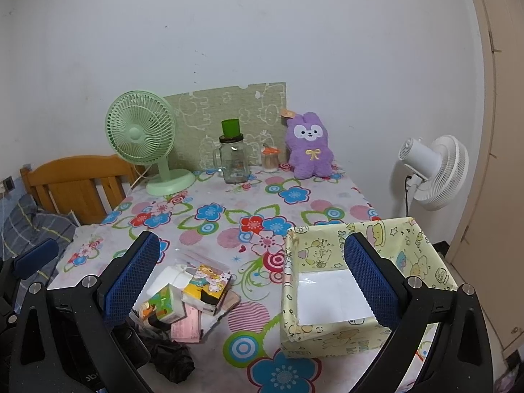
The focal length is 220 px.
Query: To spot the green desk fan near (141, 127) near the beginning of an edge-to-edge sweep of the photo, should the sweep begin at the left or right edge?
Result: Left.
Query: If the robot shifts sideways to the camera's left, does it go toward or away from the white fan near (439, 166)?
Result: Away from.
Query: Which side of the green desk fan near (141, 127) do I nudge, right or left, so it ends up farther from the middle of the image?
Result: Right.
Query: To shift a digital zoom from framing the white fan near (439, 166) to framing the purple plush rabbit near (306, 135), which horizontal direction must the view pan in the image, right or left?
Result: Left.
